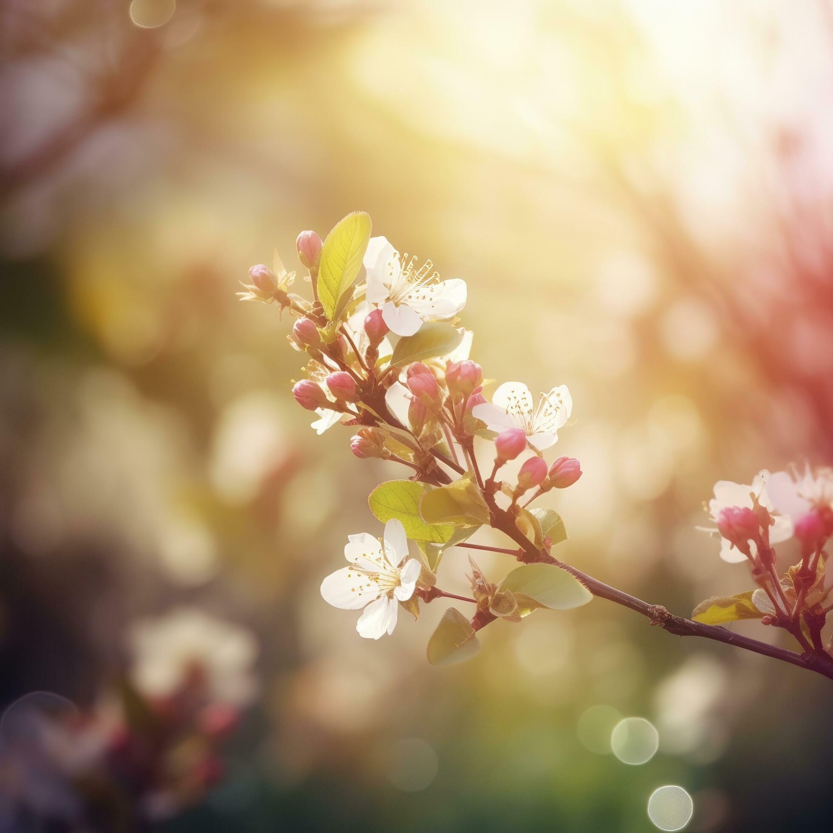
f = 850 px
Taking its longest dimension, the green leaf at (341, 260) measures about 0.026m.
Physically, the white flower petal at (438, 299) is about 0.015m in length.
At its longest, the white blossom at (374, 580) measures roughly 0.031m.
